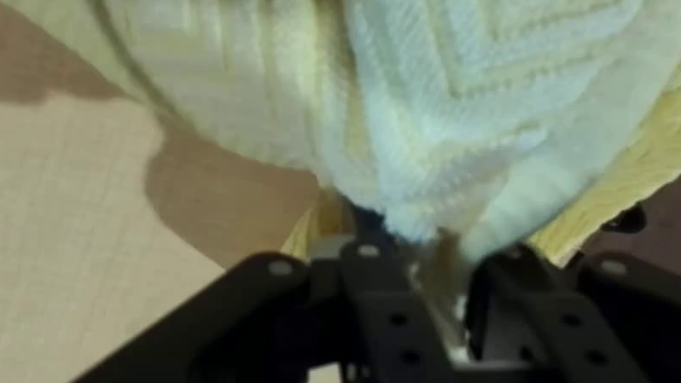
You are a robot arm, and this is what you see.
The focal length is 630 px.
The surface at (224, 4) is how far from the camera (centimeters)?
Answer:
12.7 cm
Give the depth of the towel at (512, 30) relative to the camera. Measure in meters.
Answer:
0.122 m
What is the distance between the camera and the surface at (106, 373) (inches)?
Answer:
3.6 in
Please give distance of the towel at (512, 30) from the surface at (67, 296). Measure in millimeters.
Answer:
202 mm
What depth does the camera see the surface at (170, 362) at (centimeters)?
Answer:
9.3 cm
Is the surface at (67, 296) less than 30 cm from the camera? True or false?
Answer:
true
